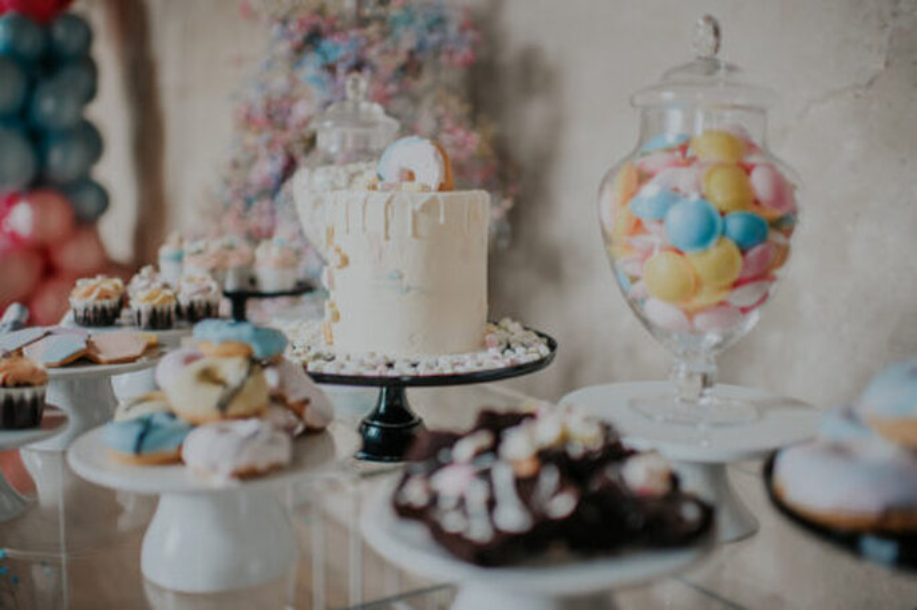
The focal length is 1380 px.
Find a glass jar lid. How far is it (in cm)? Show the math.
Position in the image: (704, 78)
Endpoints: (633, 94), (773, 90)
Apparent size = √((773 − 633)² + (94 − 90)²) = 140 px
Real size ≈ 12.8 cm
Distance from the camera = focal length × real size ÷ apparent size = 1380 × 12.8 ÷ 140 = 126.2 cm
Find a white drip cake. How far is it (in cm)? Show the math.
Position in the image: (406, 258)
Endpoints: (398, 355), (417, 138)
Apparent size = √((417 − 398)² + (355 − 138)²) = 218 px
Real size ≈ 23.2 cm
Distance from the camera = focal length × real size ÷ apparent size = 1380 × 23.2 ÷ 218 = 146.9 cm
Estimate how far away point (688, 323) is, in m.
1.236
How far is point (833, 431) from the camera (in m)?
1.021
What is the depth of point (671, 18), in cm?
200.6
